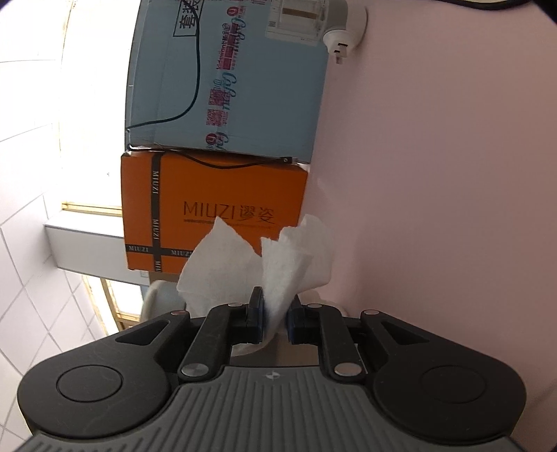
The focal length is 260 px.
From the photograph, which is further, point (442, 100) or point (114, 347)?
point (442, 100)

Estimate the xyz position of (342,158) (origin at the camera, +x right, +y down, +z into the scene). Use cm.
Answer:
(7.1, -7.2, 24.0)

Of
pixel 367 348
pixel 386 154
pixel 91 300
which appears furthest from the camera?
pixel 91 300

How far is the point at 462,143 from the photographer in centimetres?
8.8

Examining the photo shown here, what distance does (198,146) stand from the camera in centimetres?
33.9

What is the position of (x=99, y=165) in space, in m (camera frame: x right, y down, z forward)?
(-2.105, -0.829, 2.623)

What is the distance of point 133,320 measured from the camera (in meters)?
2.825

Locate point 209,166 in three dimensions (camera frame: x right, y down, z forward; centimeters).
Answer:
(-8.4, -9.3, 34.9)

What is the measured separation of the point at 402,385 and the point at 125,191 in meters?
0.404

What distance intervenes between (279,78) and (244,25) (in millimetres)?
94

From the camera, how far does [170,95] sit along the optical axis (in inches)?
11.93

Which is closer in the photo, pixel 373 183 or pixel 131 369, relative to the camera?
pixel 131 369

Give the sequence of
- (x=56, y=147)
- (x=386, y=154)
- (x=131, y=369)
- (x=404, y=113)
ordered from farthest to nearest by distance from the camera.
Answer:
(x=56, y=147) > (x=386, y=154) > (x=404, y=113) > (x=131, y=369)

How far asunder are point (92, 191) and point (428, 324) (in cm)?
334.1

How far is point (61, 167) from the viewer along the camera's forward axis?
1.877 meters

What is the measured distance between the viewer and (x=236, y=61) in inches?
11.45

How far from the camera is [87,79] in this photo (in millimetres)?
1902

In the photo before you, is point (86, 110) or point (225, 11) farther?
point (86, 110)

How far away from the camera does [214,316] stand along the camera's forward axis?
8.6 centimetres

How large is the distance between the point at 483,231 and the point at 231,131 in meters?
0.323

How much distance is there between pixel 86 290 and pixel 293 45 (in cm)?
327.5

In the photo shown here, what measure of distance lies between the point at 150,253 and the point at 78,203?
7.984 feet

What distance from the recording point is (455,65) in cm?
8.2
